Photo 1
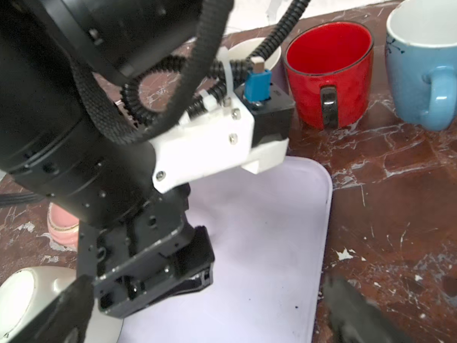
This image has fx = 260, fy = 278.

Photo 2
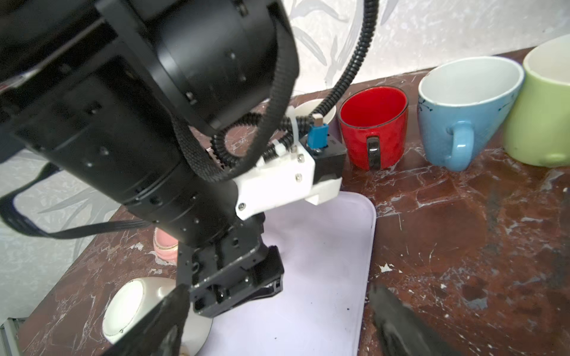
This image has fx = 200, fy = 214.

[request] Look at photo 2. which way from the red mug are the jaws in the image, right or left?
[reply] Left.
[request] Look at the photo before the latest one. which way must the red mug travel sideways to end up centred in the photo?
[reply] Left.
